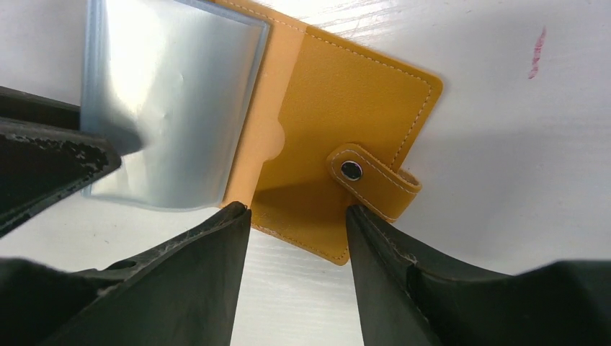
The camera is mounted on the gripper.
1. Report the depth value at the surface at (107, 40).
Close to 5.1 in.
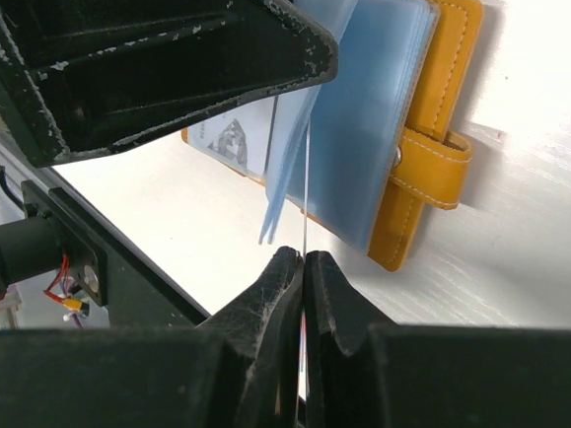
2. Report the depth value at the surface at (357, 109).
Close to 6.3 in.
